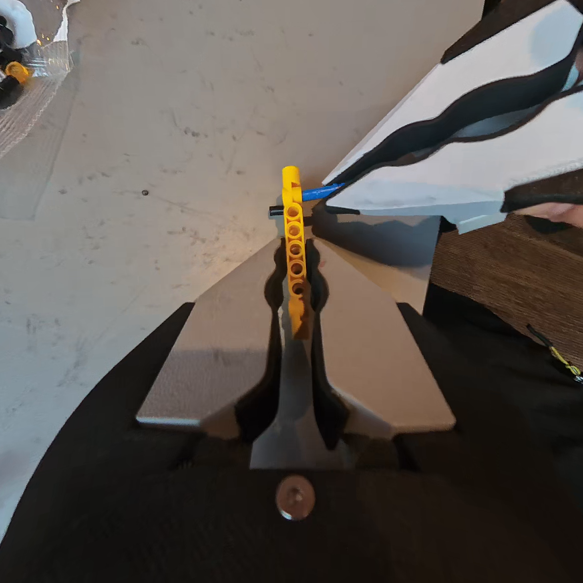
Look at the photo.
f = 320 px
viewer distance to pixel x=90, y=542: 1.9 inches
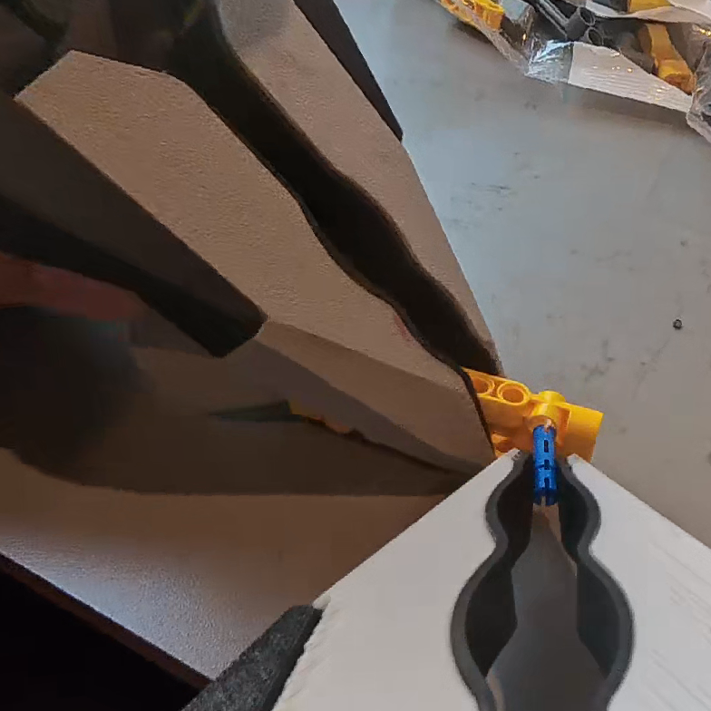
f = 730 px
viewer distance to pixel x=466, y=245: 8.9 inches
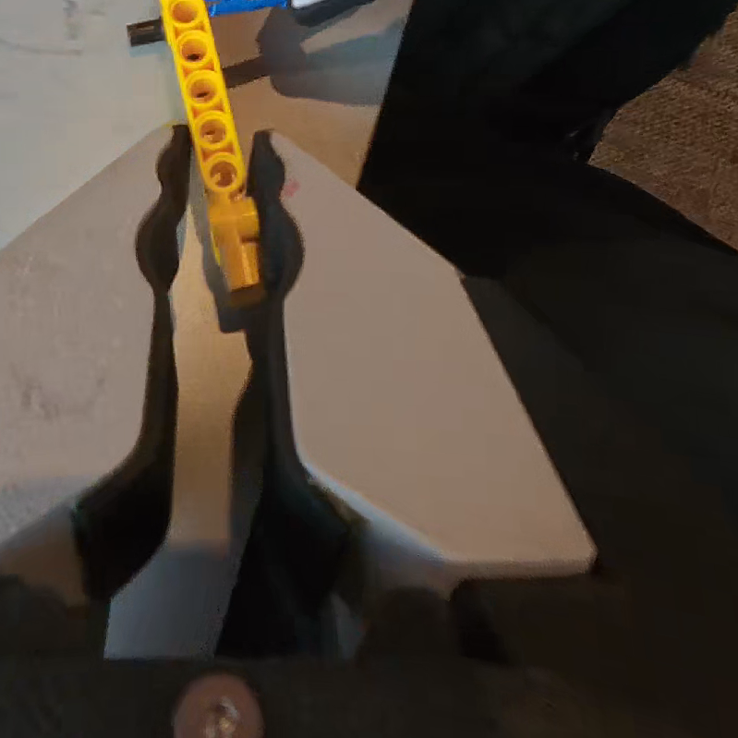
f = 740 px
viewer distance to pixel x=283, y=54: 5.9 inches
